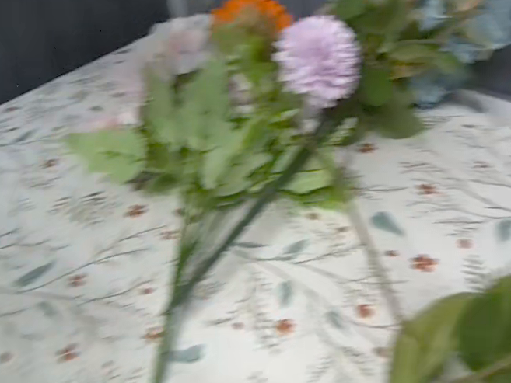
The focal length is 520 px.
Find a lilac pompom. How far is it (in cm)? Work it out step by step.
Location: (316, 53)
Opposite edges: (278, 73), (358, 50)
Size in pixels = sqrt((358 - 278)**2 + (73 - 50)**2) = 83 px
Real size ~ 6.0 cm
Distance from the camera = focal length * real size / size in pixels = 520 * 6.0 / 83 = 37.6 cm
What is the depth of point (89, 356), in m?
0.338
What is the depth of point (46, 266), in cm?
40.4
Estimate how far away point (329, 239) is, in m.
0.398
